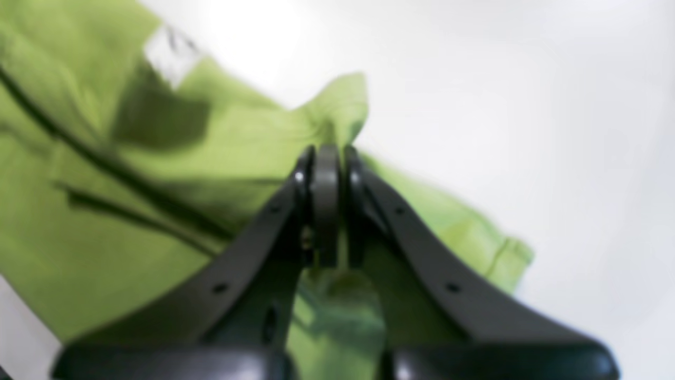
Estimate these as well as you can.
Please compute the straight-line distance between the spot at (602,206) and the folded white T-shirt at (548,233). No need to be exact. I'd need a view that shows the folded white T-shirt, and this one doesn't.
Where in the image do you see the T-shirt, and how far from the camera (in m)? (105,221), 0.14 meters
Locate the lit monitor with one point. No lit monitor in view, so I can't say.
What's the length of the vector from the spot at (494,196) to the spot at (419,307)? No need to be exact. My estimate is 0.15 meters.
Of the spot at (272,245) and the spot at (459,178), which one is farther from the camera? The spot at (459,178) is further away.
